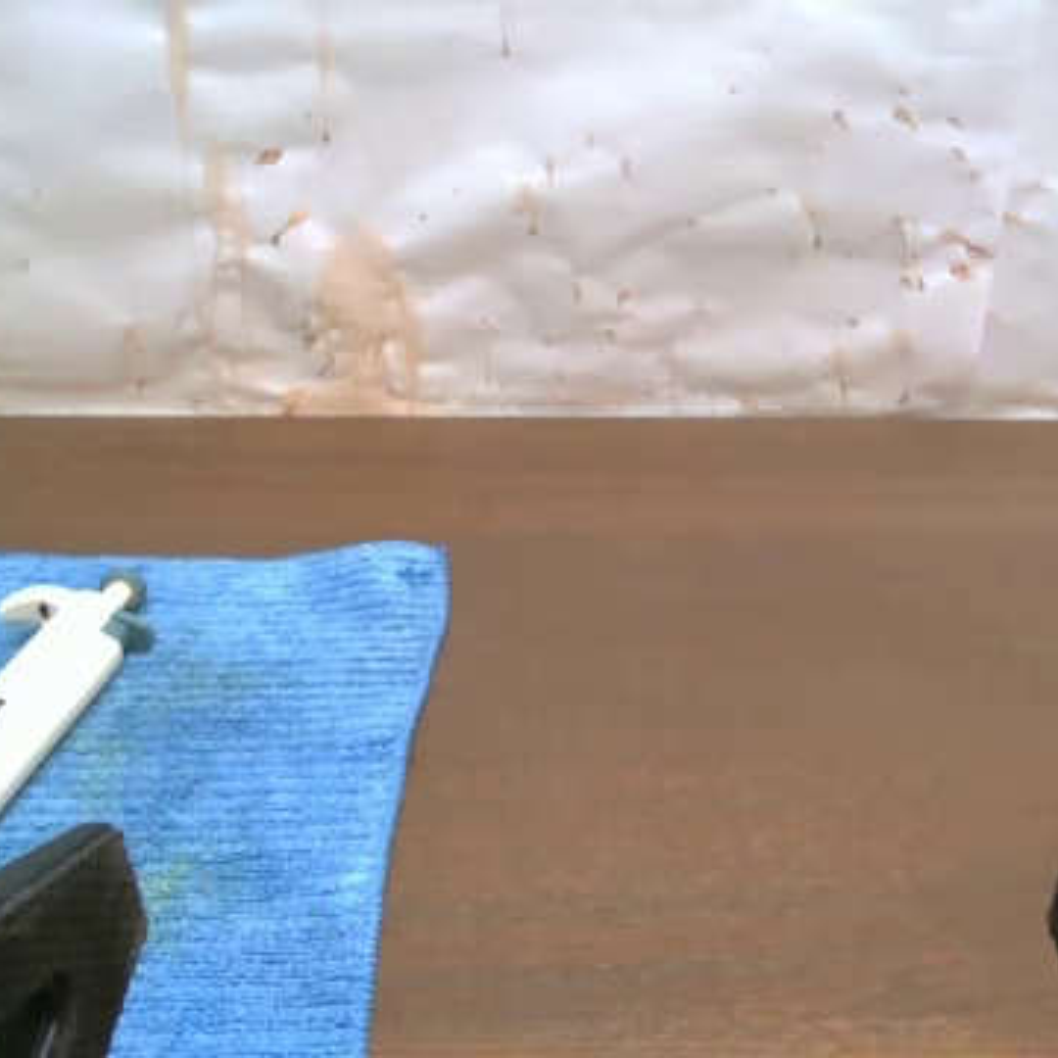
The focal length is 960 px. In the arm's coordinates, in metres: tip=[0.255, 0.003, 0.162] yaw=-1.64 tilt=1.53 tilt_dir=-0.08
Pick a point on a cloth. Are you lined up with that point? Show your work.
Cloth: pixel (236, 745)
Spot straight below the gripper: below the image
Error right in the image ≈ -0.134 m
Error up in the image ≈ 0.196 m
Image right, in the arm's axes = (cos(yaw), sin(yaw)) = (cos(-1.64), sin(-1.64)) = (-0.069, -0.998)
Image up, in the arm's axes = (-sin(yaw), cos(yaw)) = (0.998, -0.069)
Move = error right × image right + error up × image up = -0.134 × (-0.069, -0.998) + 0.196 × (0.998, -0.069) = (0.205, 0.120) m
Target = tip + move = (0.255, 0.003) + (0.205, 0.120) = (0.460, 0.123) m
Length of the move = √(0.205² + 0.120²) = 0.238 m
Lined up (within 0.02 m)? 0.238 ≥ 0.02, so no
